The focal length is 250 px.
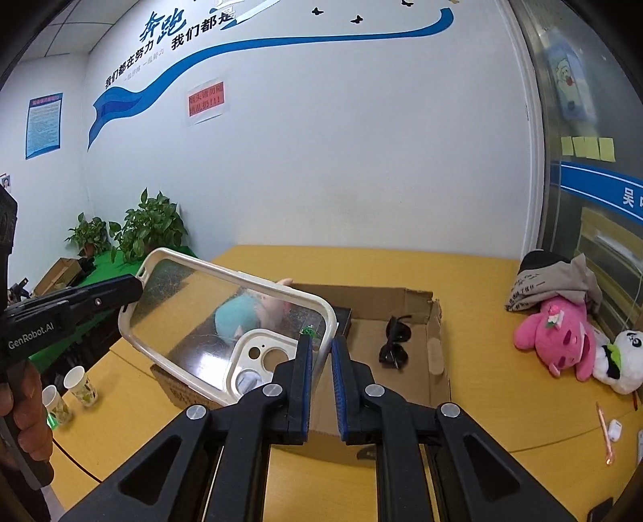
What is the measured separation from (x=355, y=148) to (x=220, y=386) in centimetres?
89.5

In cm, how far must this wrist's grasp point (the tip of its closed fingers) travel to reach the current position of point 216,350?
6.8

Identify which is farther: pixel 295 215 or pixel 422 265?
pixel 295 215

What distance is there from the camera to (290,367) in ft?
0.314

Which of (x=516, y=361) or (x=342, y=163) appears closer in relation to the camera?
(x=516, y=361)

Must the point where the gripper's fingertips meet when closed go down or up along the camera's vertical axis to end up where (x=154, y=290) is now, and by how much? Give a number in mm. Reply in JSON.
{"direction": "up", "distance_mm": 26}

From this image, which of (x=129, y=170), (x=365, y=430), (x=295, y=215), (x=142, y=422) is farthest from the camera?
(x=129, y=170)

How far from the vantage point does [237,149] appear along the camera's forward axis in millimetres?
945

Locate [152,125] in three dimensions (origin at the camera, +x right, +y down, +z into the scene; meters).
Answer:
(-0.959, -0.884, 0.984)

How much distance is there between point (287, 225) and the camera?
3.439ft

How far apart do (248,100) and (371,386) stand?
1129mm

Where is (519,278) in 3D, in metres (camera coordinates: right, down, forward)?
(0.593, 0.001, 0.550)

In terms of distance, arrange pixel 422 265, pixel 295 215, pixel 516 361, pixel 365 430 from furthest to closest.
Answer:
pixel 295 215 → pixel 422 265 → pixel 516 361 → pixel 365 430

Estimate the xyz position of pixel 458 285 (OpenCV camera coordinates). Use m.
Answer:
(0.419, 0.024, 0.658)

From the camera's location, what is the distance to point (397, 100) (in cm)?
68.3

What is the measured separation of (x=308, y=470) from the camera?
0.853ft

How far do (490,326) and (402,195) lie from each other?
56.9 cm

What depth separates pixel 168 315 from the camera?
0.156 metres

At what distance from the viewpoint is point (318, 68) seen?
0.693 m

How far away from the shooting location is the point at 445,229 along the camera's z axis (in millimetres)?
849

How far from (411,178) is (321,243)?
0.456 m

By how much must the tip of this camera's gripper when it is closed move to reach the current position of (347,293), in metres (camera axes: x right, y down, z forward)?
(0.062, -0.002, 0.415)

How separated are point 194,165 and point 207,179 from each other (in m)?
0.118

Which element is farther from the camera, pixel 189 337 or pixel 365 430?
pixel 189 337

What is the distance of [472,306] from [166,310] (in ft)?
2.156

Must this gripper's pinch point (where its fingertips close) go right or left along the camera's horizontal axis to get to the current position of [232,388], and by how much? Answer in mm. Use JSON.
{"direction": "left", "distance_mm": 53}

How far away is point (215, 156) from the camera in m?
0.988
